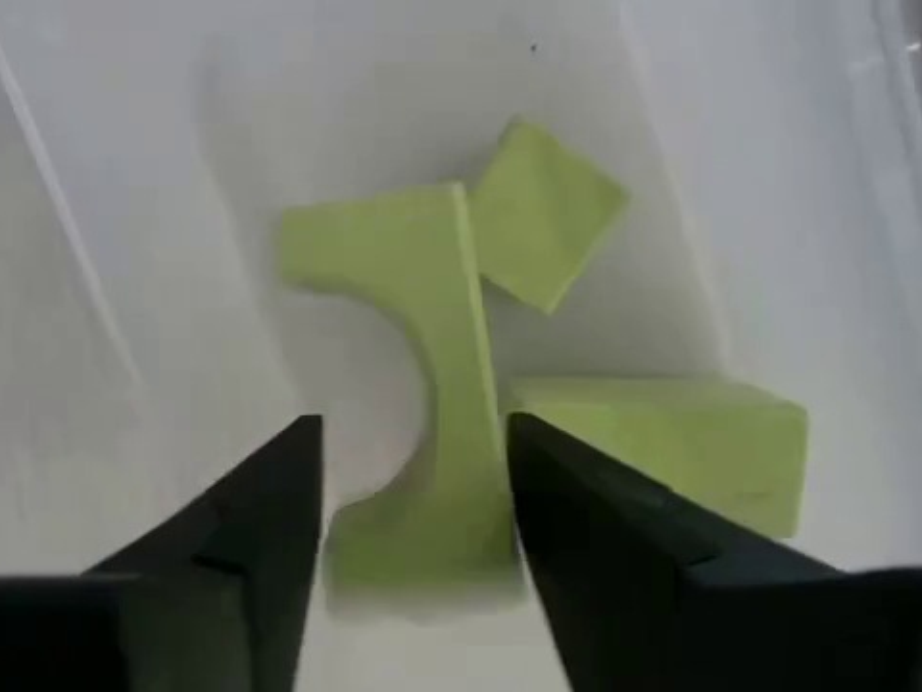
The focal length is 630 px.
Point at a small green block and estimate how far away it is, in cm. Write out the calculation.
Pixel: (548, 191)
Edge pixels: (490, 279), (576, 151)
Size in the image = √((576 − 490)² + (279 − 151)²) = 154 px
Physical size ≈ 3.2 cm
Distance from the camera = focal length × physical size / size in the image = 630 × 3.2 / 154 = 13.1 cm
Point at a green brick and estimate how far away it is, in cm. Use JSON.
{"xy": [663, 452], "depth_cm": 13.6}
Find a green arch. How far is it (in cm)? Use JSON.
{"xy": [431, 364], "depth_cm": 9.0}
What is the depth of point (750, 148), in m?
0.155
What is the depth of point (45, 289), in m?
0.175
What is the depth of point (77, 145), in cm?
16.9
